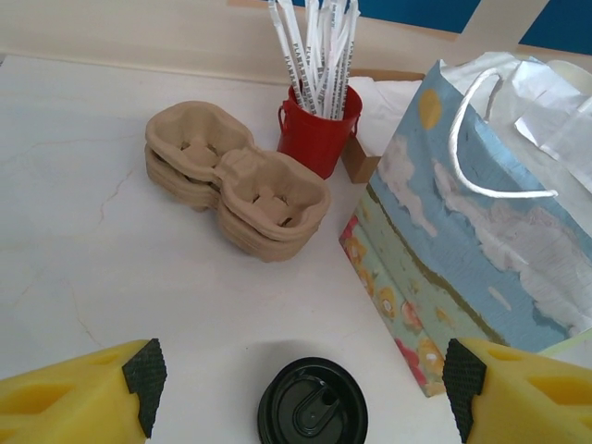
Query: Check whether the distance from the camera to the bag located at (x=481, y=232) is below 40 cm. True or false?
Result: true
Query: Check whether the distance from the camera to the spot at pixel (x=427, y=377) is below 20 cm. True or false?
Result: false
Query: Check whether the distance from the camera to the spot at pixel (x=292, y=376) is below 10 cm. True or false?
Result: false
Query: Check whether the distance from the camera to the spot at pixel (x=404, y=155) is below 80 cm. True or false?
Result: true
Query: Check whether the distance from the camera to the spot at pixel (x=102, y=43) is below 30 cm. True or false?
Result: false
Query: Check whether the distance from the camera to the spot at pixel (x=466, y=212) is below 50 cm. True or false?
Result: true
